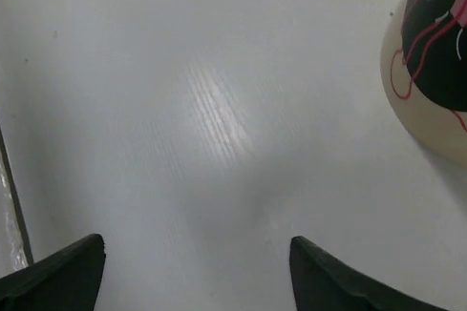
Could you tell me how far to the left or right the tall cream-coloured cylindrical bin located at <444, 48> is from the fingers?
right by 146 millimeters
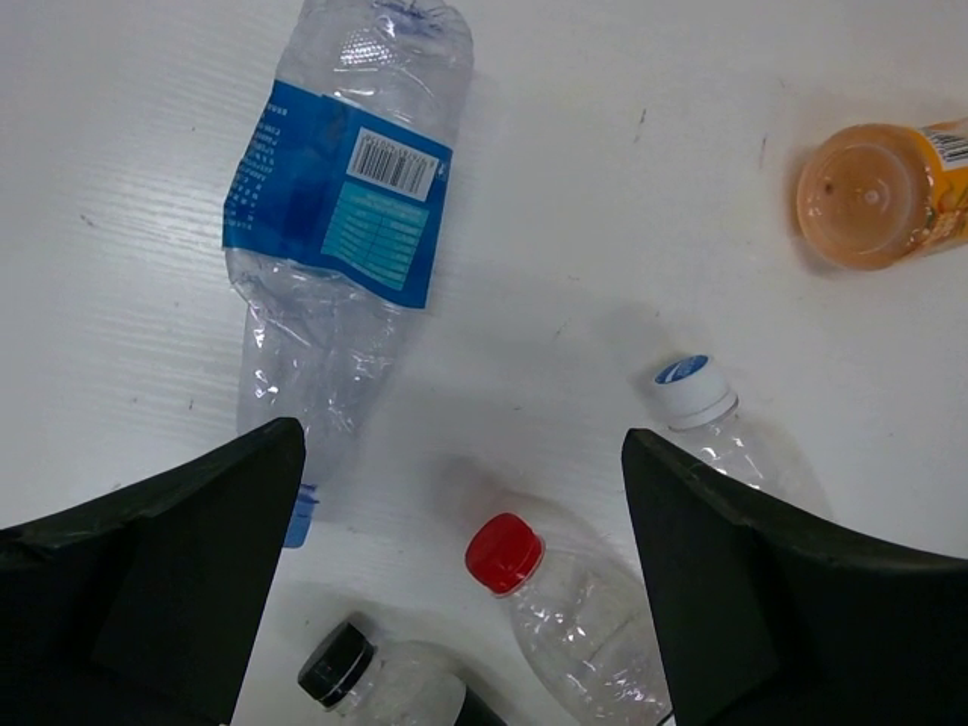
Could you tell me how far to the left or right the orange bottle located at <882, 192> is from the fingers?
right by 172 millimeters
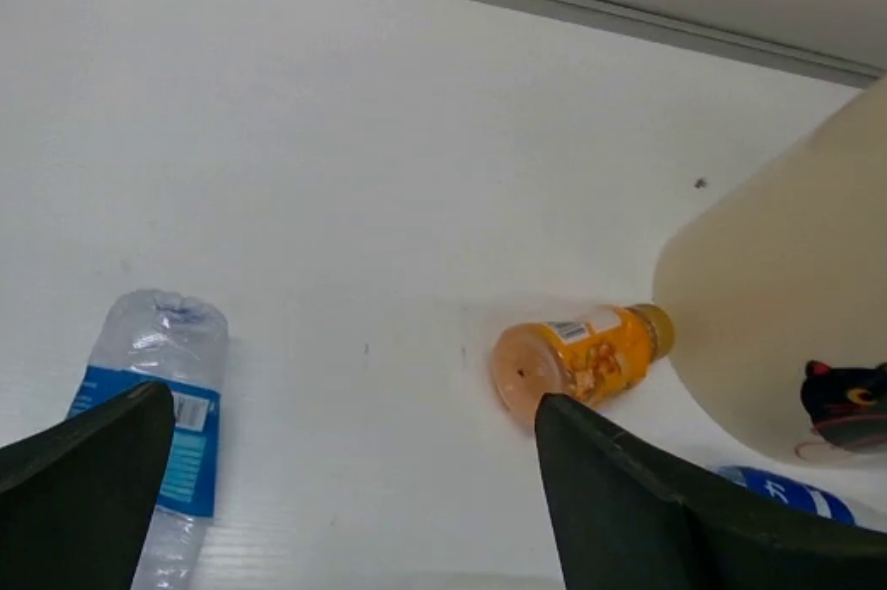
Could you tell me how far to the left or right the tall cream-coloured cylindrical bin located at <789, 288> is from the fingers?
right by 236 millimeters
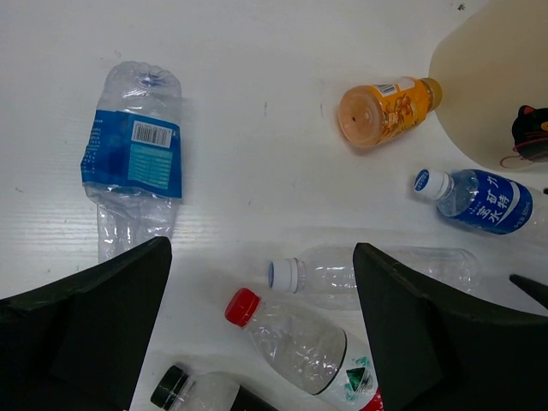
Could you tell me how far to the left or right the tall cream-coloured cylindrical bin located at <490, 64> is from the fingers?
right by 223 millimeters
